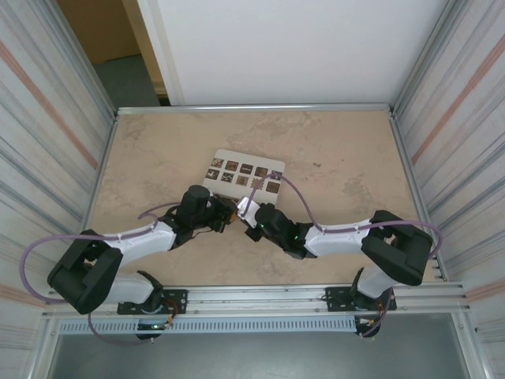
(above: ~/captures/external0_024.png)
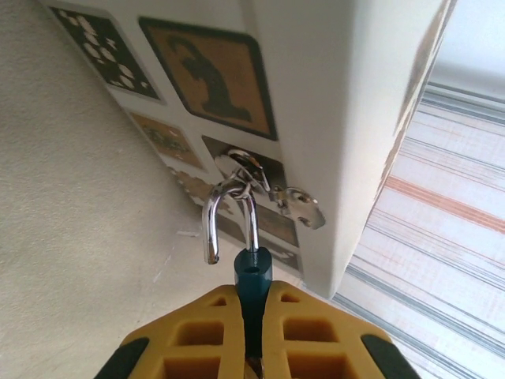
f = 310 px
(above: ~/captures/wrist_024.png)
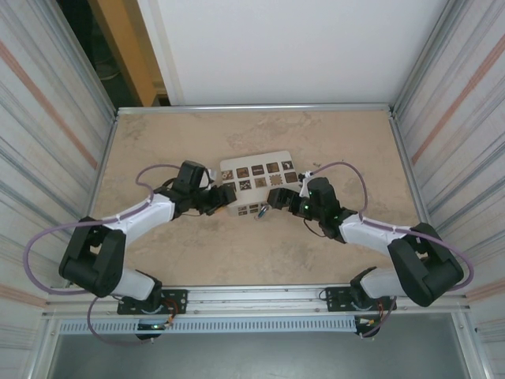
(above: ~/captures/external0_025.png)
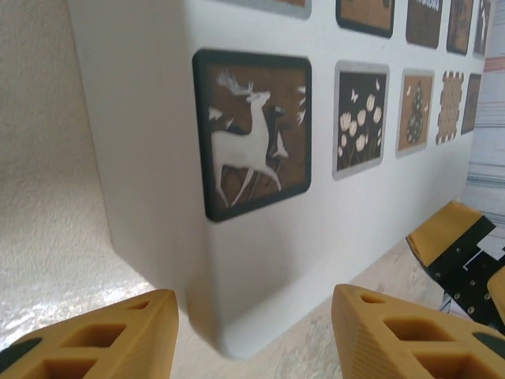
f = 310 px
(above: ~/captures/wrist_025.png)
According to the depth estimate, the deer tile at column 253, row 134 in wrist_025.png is 7.8 cm from the camera.
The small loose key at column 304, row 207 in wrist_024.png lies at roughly 9.2 cm from the camera.
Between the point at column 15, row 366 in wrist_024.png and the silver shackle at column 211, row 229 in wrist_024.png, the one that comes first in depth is the silver shackle at column 211, row 229 in wrist_024.png.
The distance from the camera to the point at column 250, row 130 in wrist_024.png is 7.5 cm.
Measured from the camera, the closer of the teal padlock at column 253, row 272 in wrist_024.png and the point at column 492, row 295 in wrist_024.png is the teal padlock at column 253, row 272 in wrist_024.png.
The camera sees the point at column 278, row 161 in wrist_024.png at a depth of 7.8 cm.
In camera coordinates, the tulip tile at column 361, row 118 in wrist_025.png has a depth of 11.2 cm.
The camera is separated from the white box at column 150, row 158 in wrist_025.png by 9.1 cm.
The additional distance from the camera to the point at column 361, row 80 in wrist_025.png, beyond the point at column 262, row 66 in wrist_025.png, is 3.1 cm.
